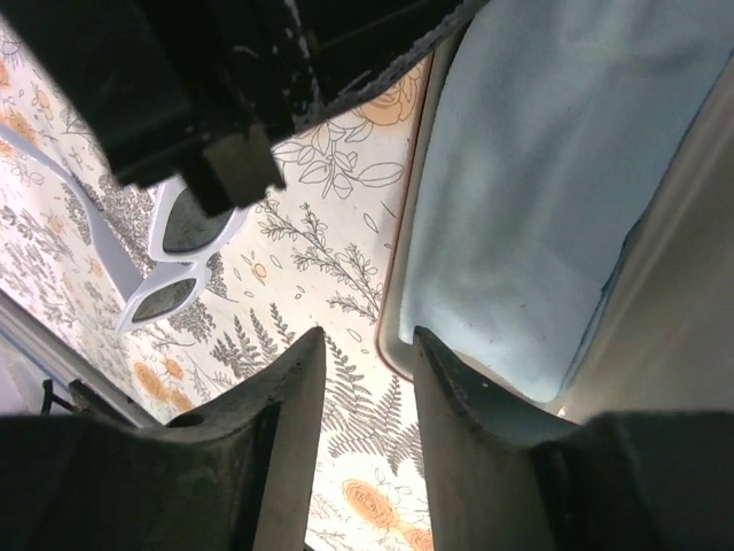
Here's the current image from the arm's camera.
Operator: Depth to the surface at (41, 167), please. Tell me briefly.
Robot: 0.302 meters or so.
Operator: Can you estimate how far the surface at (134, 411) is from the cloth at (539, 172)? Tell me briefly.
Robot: It's about 0.449 meters.
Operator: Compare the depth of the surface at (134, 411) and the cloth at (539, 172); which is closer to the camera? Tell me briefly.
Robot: It looks like the cloth at (539, 172) is nearer.
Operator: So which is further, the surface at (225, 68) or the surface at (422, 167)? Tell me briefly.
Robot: The surface at (422, 167) is further.
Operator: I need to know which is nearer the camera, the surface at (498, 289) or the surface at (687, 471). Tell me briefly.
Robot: Should be the surface at (687, 471).
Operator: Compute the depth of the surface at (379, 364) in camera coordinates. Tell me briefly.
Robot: Approximately 0.210 meters.
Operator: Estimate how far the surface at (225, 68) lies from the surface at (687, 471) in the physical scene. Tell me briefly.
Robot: It comes to 0.060 meters.
